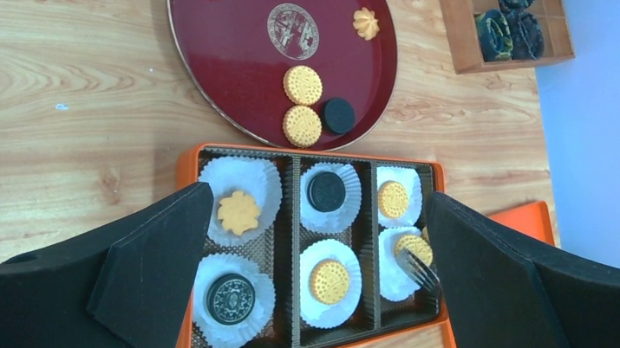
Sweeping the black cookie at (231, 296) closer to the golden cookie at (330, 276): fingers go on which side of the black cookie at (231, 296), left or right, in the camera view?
left
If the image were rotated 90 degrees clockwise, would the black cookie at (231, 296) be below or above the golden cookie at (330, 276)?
above
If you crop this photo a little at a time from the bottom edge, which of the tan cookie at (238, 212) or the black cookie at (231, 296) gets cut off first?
the black cookie
